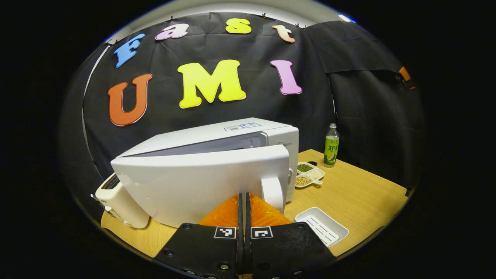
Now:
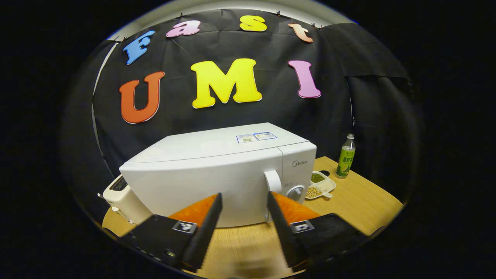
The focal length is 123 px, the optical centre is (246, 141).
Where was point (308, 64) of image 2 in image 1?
[290, 63]
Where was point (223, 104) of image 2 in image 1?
[209, 104]
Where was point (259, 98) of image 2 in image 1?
[243, 97]
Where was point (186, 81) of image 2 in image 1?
[173, 82]
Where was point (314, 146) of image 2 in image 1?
[297, 129]
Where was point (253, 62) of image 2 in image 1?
[237, 62]
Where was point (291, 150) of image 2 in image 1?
[275, 133]
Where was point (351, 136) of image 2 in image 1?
[333, 125]
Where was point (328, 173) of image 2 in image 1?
[315, 164]
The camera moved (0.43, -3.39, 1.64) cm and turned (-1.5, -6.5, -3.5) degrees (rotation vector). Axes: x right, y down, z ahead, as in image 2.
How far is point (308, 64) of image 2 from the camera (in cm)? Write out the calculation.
In image 1: (290, 63)
Lens distortion: too large to triangulate
Depth by eye ≈ 55.8 cm
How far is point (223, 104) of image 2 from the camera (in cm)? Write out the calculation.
In image 1: (209, 104)
Lens distortion: too large to triangulate
Depth by eye ≈ 55.1 cm
